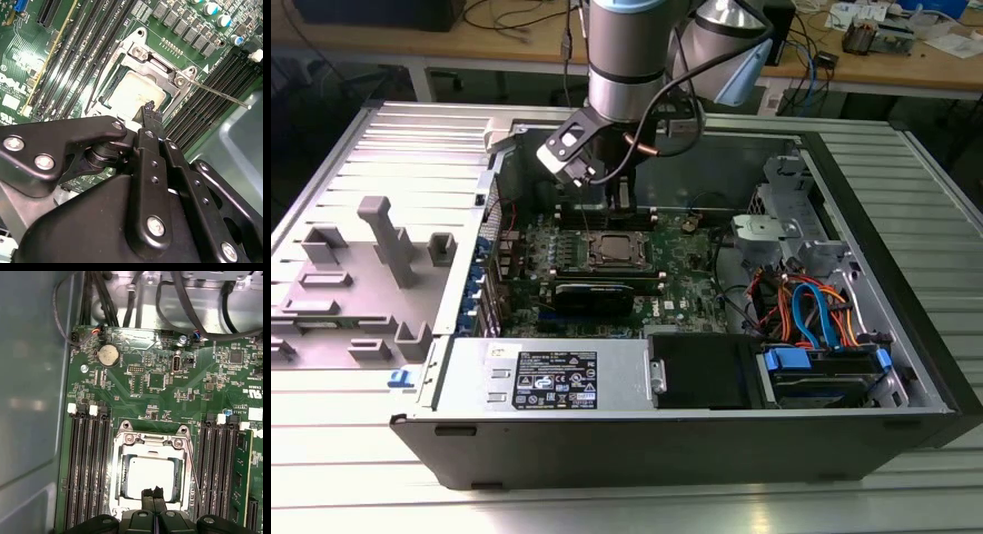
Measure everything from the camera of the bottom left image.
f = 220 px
Given the spot at pixel (35, 321) and the cpu cover at (149, 442), return the one farther from the camera. Use a full sentence.
Looking at the spot at pixel (35, 321) and the cpu cover at (149, 442), the one further back is the cpu cover at (149, 442).

How long would a straight line from the spot at pixel (183, 431) to the cpu cover at (149, 442) be? No need to be exact. Use a full sentence.
Measured in 3D, the distance from the spot at pixel (183, 431) to the cpu cover at (149, 442) is 4 cm.

Work out how far the spot at pixel (6, 365) is from the camera's viewpoint. No need to be exact. Use a full sentence.
Measured from the camera, the spot at pixel (6, 365) is 13 cm away.

Is the spot at pixel (41, 288) less than 30 cm away from where the picture was taken? Write 1 for yes and 0 for no.
1

Tell me the distance from the camera to the spot at pixel (15, 405). No need to be exact. Use a full sentence.
The range from the camera to the spot at pixel (15, 405) is 14 cm.

